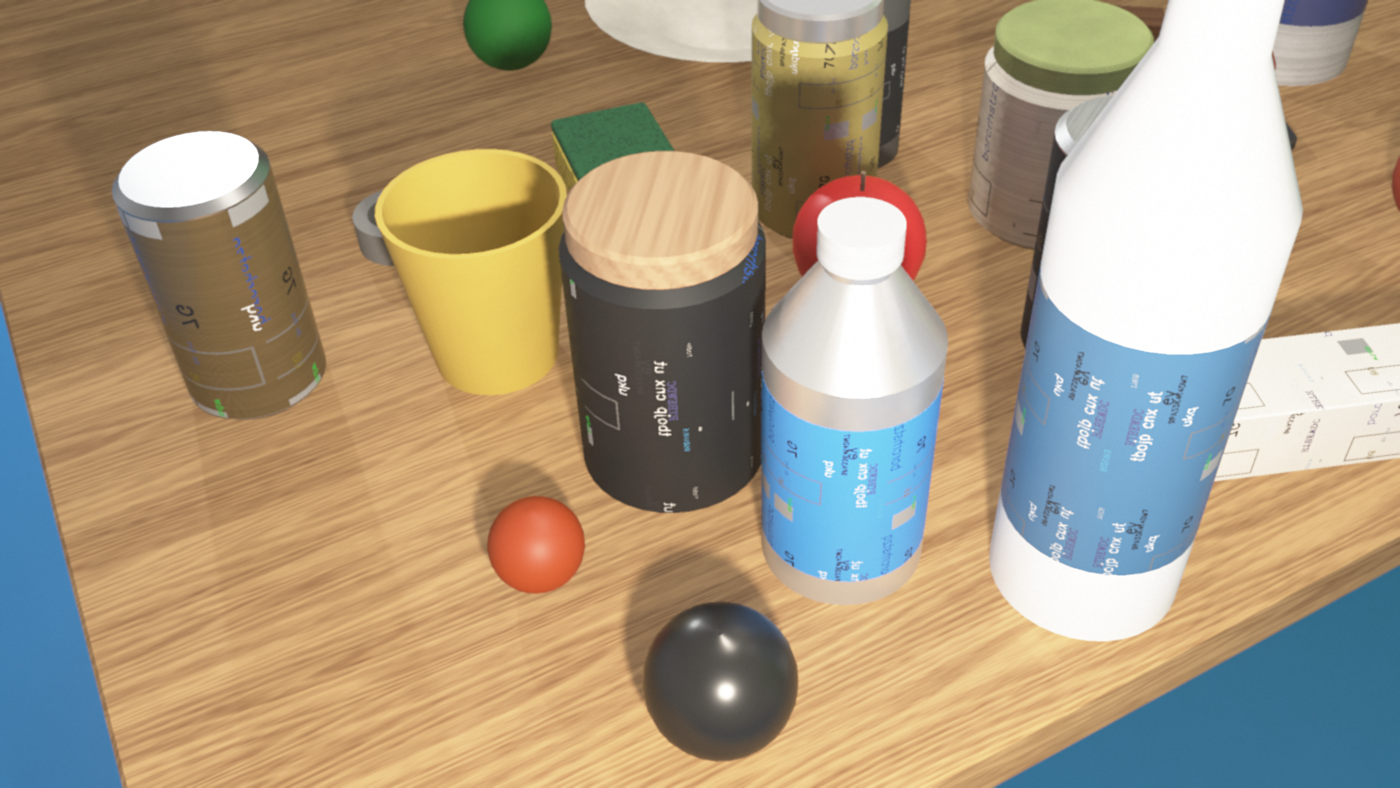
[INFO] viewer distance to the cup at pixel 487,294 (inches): 23.3
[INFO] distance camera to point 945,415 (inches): 24.6
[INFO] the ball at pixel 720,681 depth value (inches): 18.1
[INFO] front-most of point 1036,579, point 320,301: point 1036,579
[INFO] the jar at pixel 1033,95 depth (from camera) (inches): 25.9
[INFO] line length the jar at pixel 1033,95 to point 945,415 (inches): 6.6
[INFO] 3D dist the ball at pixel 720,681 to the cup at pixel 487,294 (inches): 8.7
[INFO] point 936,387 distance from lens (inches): 19.1
